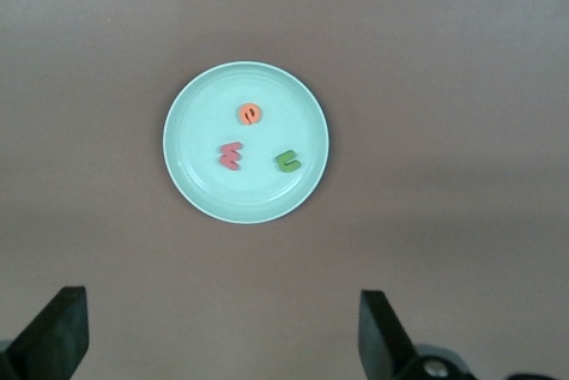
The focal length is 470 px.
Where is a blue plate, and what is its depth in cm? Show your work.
Location: (246, 172)
Edge pixels: (188, 84), (303, 200)
Apparent size = √((303 − 188)² + (200 − 84)²) = 163 px
Actual size ≈ 19.7 cm
Distance from the camera = focal length × actual size ÷ apparent size = 470 × 19.7 ÷ 163 = 56.8 cm
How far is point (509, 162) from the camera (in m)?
0.578
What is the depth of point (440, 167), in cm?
58.0
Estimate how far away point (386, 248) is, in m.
0.599
